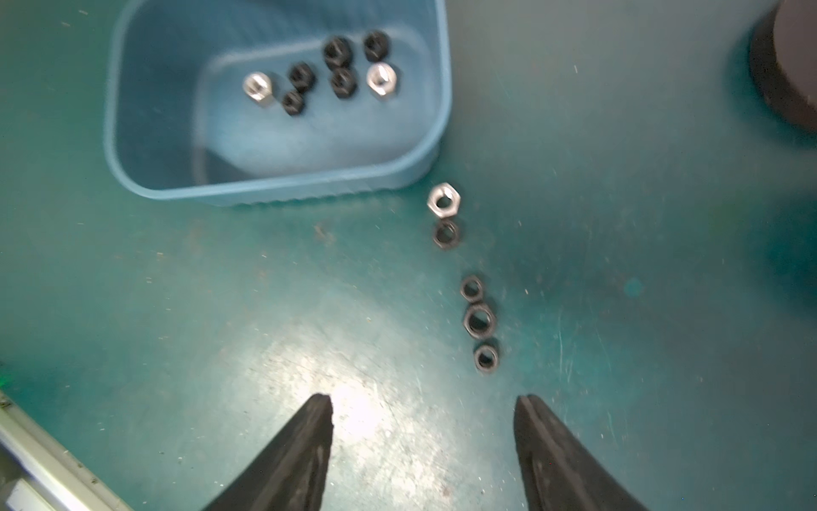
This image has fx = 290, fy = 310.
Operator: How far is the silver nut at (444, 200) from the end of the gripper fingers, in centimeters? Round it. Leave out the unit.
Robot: 18
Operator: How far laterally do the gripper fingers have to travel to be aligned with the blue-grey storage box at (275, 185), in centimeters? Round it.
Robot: left by 10
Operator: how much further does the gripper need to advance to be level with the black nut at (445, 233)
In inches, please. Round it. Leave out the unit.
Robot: 6
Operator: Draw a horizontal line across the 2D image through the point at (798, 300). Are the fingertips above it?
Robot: no
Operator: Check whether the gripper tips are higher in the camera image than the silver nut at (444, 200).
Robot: no
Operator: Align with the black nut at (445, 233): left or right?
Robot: right
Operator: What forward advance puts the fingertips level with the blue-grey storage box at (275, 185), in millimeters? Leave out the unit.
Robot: 126
